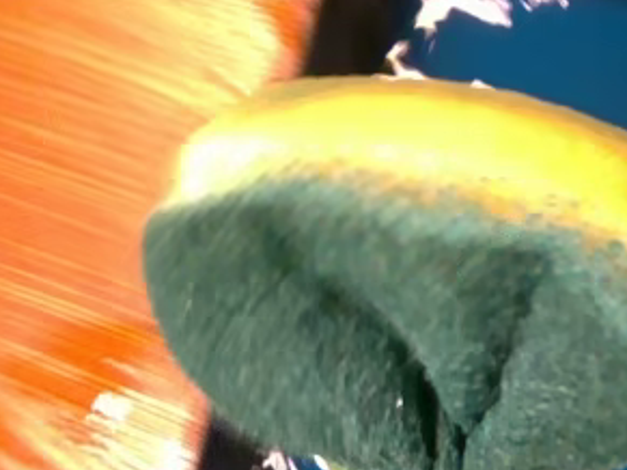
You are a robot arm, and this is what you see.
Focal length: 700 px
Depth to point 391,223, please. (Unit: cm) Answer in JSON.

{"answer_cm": 7.6}

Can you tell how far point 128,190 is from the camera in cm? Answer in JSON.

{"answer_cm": 26.9}

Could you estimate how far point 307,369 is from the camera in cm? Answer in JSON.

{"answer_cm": 8.7}

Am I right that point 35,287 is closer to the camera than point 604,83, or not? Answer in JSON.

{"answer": false}

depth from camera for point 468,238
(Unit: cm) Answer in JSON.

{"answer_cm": 7.3}

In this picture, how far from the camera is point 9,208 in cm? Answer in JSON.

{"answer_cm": 29.7}

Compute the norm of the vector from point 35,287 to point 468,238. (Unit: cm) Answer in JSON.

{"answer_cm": 24.9}

